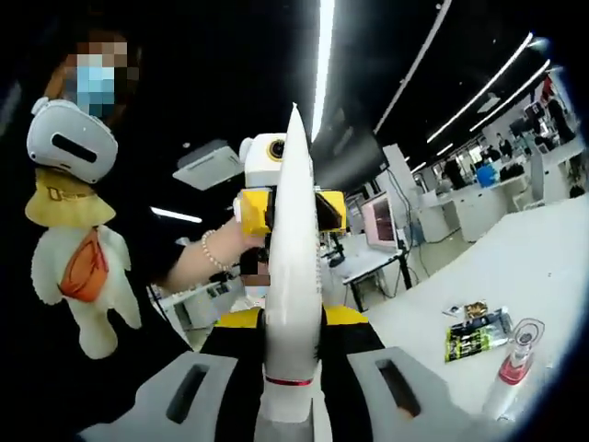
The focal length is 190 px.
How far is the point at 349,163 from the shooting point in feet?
2.43

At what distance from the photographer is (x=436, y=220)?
9.574ft

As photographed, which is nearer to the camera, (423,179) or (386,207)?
(386,207)

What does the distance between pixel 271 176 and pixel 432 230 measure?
387.0 centimetres

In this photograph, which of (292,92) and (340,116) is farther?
(292,92)

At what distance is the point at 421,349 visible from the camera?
0.28 m

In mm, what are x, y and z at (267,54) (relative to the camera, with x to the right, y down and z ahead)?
(-244, -1668, 1401)

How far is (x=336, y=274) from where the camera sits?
77.1cm

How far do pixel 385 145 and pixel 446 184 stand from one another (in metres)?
1.94

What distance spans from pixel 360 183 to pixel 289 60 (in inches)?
70.73

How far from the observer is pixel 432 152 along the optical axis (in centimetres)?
432.2

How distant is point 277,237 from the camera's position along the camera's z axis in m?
0.09

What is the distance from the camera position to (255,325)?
8.2 cm

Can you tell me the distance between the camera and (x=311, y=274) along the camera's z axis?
0.285ft

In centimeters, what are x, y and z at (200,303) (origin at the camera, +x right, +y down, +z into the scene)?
(-187.9, 167.6, 342.9)

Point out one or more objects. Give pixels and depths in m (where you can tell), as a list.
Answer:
- white table (515, 276)
- white tube (293, 276): 0.085 m

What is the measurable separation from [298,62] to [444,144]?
499.5 centimetres

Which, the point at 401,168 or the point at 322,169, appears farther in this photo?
the point at 401,168
